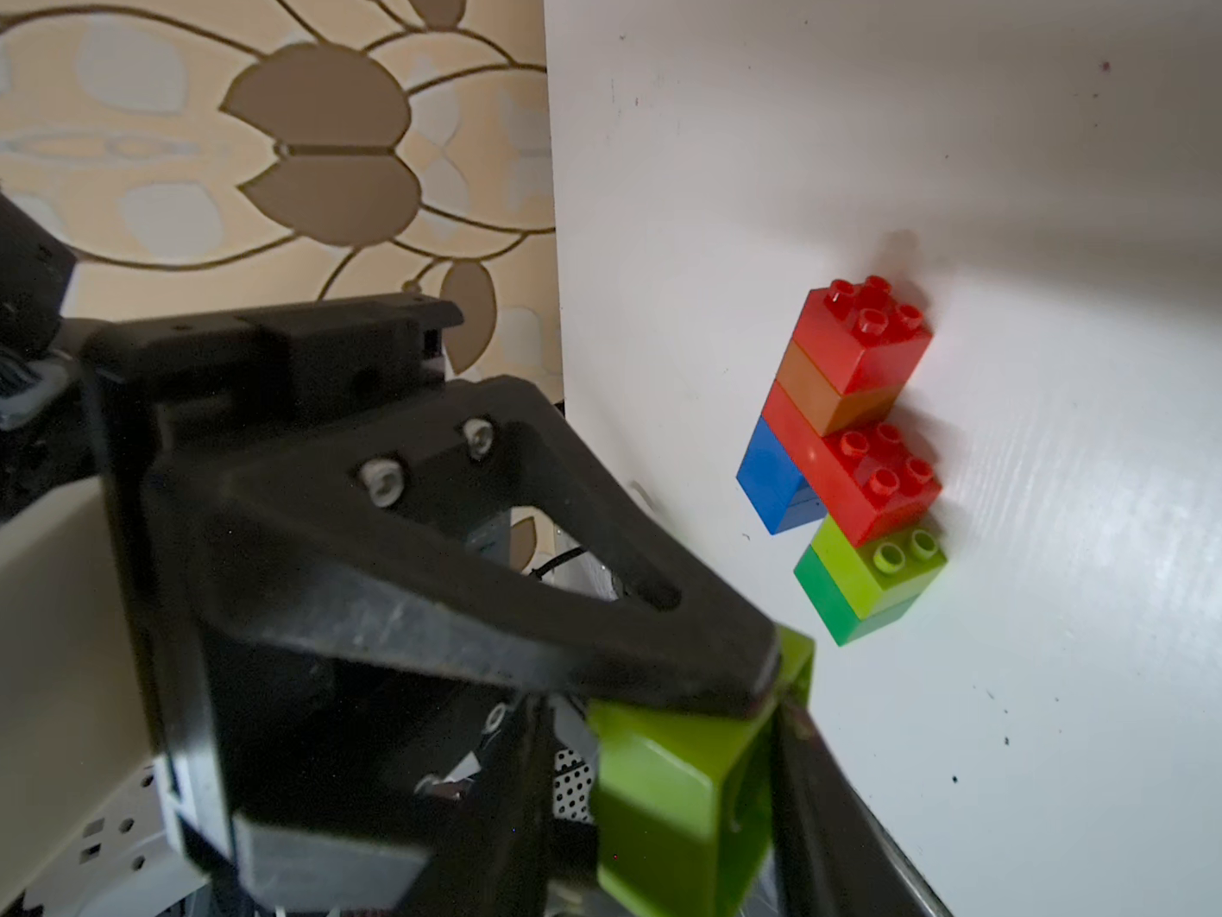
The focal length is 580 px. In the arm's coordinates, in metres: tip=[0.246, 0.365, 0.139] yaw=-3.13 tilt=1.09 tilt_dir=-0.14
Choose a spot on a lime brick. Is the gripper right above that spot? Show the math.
Lime brick: at (679, 799)
Going straight down, the gripper lands at: (1096, 537)
Gap right in the picture ≈ 0.013 m, ignoring height (the point only appears left of the landing spot because of the viewpoint)
Gap up in the picture ≈ 0.003 m
Picture right, in the arm's axes = (cos(yaw), sin(yaw)) = (cos(-3.13), sin(-3.13)) = (-1.000, -0.012)
Picture up, in the arm's axes = (-sin(yaw), cos(yaw)) = (0.012, -1.000)
Move = gap right × picture right + gap up × picture up = 0.013 × (-1.000, -0.012) + 0.003 × (0.012, -1.000) = (-0.013, -0.003) m
Target = tip + move = (0.246, 0.365) + (-0.013, -0.003) = (0.233, 0.362) m
Length of the move = √((-0.013)² + (-0.003)²) = 0.013 m
Lined up (within 0.02 m)? 0.013 < 0.02, so yes
